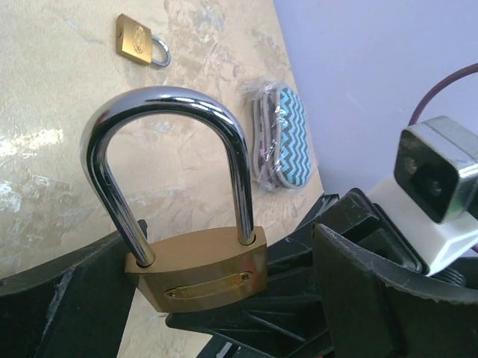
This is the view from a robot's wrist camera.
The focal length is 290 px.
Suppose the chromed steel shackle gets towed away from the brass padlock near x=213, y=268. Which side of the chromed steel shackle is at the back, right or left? right
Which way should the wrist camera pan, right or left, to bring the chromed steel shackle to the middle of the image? left
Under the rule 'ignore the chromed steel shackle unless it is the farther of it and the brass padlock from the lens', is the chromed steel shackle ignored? yes
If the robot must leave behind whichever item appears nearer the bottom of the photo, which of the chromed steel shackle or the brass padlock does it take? the chromed steel shackle
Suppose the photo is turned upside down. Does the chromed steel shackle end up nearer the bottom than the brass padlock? yes
